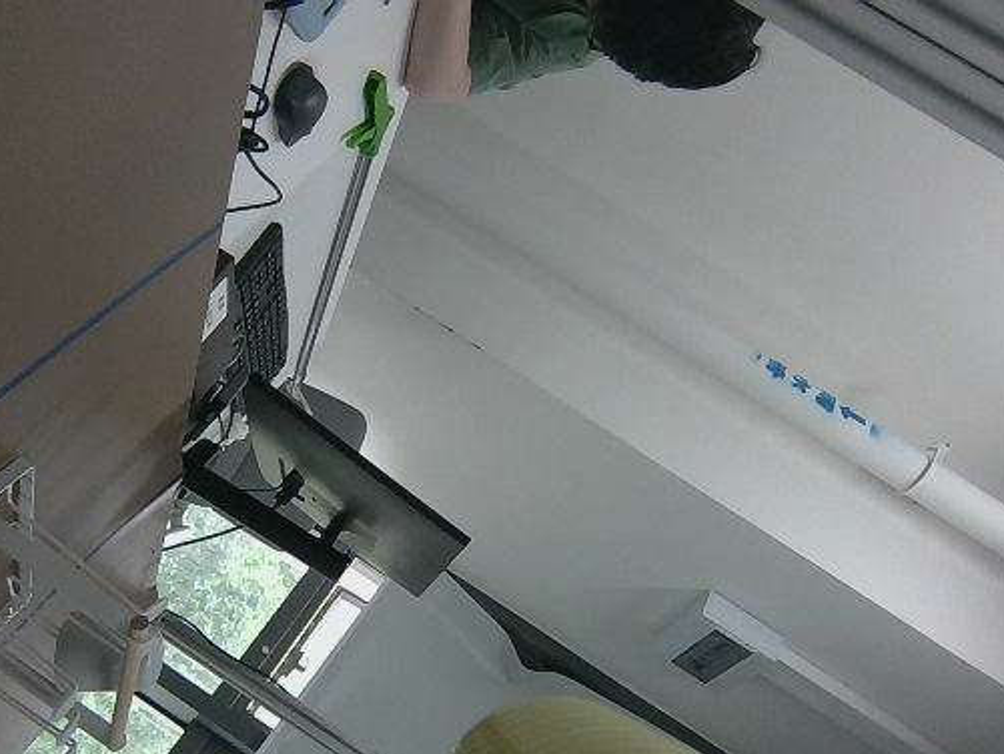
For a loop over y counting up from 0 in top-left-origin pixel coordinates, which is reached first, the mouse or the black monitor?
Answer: the mouse
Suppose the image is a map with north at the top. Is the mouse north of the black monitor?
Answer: yes
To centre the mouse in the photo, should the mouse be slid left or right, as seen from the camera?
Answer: right
